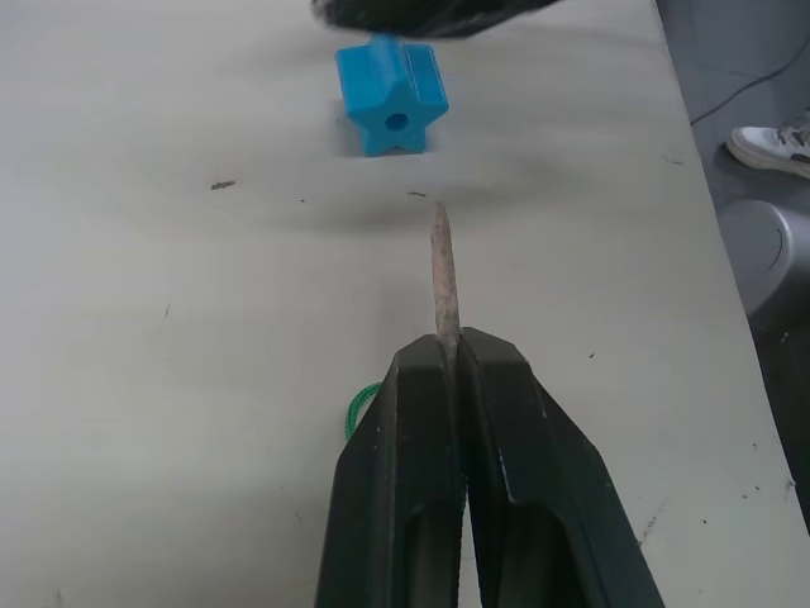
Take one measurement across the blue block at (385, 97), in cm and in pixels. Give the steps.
Physical size ≈ 3.1 cm
Opposite edges: (344, 110), (442, 81)
Size in the image = √((442 - 344)² + (110 - 81)²) = 102 px
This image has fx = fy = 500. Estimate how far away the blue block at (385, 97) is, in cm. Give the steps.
Distance from the camera = focal length · physical size / size in the image = 500 · 3.1 / 102 = 15.2 cm
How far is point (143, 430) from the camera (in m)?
0.111
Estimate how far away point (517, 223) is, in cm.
15.0
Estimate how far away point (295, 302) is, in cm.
12.9
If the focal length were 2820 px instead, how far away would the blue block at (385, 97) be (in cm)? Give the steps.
Distance from the camera = focal length · physical size / size in the image = 2820 · 3.1 / 102 = 85.7 cm
